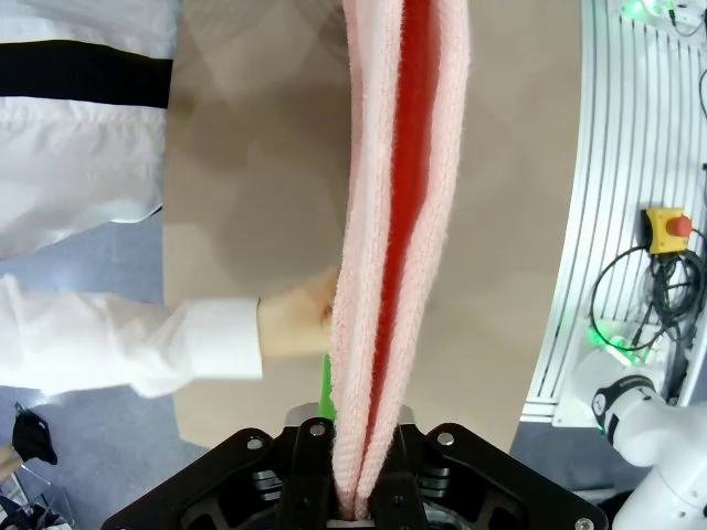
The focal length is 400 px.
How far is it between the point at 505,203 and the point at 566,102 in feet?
0.568

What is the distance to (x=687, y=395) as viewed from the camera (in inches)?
24.17

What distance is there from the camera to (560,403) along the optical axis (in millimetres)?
709

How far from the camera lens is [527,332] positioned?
0.551 m

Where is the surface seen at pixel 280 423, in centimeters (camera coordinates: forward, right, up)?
(63.5, -12.2, -25.7)

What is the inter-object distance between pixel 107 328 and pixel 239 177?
0.290 metres

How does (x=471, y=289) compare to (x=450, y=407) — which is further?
(x=450, y=407)

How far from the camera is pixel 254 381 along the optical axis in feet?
2.032

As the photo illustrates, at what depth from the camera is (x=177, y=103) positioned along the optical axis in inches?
20.80

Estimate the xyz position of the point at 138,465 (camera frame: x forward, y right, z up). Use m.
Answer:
(1.905, -1.241, -1.129)

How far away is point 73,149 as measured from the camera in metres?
0.383

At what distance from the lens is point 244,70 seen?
506mm

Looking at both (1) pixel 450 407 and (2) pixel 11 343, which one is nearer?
(2) pixel 11 343

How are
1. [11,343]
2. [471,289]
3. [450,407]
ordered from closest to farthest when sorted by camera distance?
[11,343] → [471,289] → [450,407]

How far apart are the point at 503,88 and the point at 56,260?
6.787 ft

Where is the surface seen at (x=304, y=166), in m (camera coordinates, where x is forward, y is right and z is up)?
(0.530, -0.065, 0.143)

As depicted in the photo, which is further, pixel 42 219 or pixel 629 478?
pixel 629 478

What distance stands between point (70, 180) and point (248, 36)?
0.314 metres

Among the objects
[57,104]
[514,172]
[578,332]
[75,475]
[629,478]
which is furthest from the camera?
[75,475]

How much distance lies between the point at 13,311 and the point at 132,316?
0.453 ft

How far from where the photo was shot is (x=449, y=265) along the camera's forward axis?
1.774ft

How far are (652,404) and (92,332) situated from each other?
0.753 m

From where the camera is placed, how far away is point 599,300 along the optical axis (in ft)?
2.154
